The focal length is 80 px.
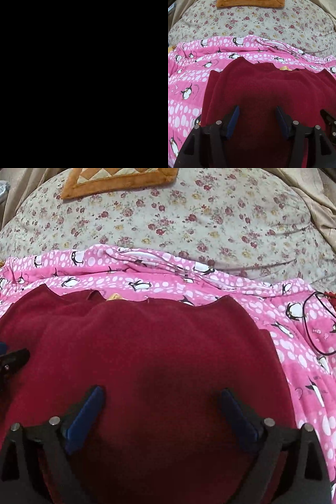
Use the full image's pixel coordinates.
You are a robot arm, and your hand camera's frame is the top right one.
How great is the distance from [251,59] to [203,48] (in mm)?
273

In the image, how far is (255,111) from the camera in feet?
0.362

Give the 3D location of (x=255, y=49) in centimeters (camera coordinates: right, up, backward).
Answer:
(1.4, 15.5, -33.4)

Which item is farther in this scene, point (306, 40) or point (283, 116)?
point (306, 40)

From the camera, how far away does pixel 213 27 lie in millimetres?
332

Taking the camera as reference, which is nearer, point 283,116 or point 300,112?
point 283,116

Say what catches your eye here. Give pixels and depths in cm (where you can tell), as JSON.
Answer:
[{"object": "pink penguin blanket", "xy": [182, 82]}, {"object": "dark red garment", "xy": [264, 88], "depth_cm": 13.8}, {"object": "floral duvet", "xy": [257, 26], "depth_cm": 33.2}]

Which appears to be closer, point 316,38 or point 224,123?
point 224,123

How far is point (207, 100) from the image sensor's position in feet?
0.385

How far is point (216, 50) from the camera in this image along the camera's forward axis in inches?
13.32

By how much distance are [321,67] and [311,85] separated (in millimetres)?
317

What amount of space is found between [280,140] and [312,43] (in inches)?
20.66

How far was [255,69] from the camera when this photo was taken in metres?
0.184

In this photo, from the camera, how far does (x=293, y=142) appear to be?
42 mm

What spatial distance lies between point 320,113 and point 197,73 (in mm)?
342

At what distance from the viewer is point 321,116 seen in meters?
0.095

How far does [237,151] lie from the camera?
0.070 meters

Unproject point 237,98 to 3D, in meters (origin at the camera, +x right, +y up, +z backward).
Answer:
(-0.023, -0.023, -0.124)
